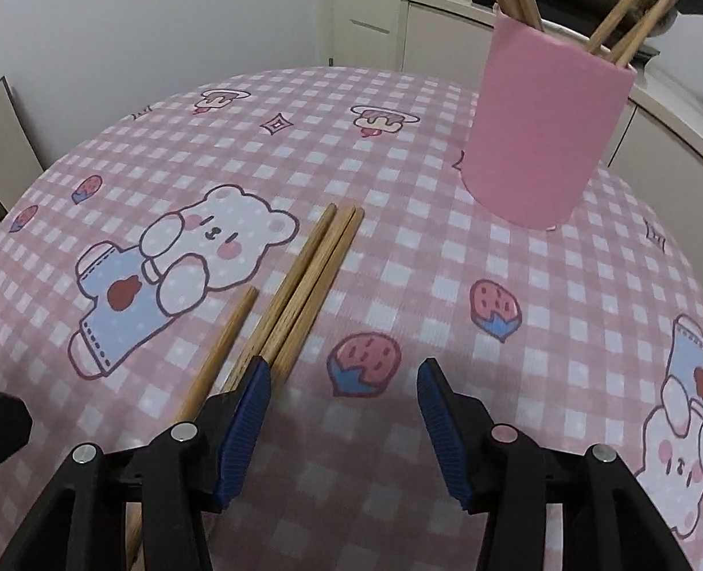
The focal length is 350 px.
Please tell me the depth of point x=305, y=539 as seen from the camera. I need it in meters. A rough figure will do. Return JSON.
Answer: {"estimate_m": 0.10}
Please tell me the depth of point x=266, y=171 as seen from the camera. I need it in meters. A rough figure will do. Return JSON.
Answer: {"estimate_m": 0.21}
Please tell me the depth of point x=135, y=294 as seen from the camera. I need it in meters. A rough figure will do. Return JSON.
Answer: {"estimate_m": 0.15}
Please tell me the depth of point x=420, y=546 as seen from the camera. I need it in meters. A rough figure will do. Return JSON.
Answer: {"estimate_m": 0.10}
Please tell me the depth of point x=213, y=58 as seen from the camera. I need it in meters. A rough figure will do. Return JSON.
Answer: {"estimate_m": 1.20}
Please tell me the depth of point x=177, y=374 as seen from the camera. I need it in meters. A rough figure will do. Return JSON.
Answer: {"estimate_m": 0.13}
